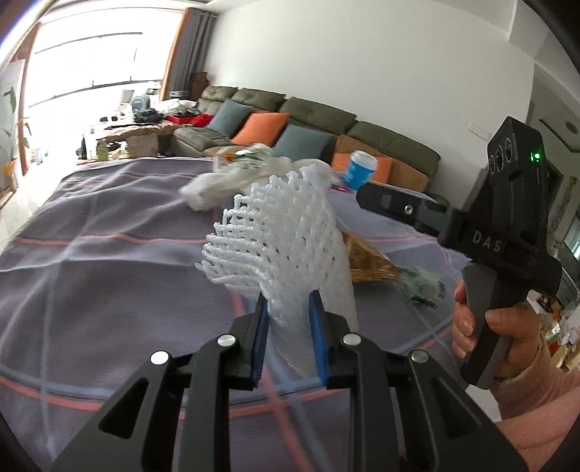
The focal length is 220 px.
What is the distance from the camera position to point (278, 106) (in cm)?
190.0

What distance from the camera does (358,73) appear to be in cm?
145.2

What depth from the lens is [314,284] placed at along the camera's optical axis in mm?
115

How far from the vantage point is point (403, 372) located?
0.060 metres

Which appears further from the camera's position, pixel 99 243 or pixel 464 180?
pixel 464 180

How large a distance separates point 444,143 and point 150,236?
1.783 meters

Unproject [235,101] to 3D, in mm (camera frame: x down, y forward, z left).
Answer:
(-1403, 1981, 573)

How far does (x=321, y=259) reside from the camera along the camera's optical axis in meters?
0.121

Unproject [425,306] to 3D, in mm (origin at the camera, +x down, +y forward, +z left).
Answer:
(78, 207, -151)

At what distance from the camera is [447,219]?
8.8 centimetres

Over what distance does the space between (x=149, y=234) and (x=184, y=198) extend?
74 millimetres

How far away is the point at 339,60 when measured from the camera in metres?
1.501

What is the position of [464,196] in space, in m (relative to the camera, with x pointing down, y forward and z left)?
(-0.305, 1.268, -1.288)

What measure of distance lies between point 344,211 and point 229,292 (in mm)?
242

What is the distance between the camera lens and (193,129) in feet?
6.032

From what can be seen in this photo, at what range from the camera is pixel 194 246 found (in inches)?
7.67

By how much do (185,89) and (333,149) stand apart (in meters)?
2.834

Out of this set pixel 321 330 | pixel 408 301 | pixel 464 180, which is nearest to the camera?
pixel 321 330

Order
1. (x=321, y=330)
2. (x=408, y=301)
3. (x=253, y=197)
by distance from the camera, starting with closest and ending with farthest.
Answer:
(x=321, y=330) < (x=253, y=197) < (x=408, y=301)

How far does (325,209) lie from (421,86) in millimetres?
1816

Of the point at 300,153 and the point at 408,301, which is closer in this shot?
the point at 408,301

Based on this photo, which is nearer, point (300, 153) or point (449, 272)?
point (449, 272)

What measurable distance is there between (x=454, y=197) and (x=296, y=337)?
5.754 feet
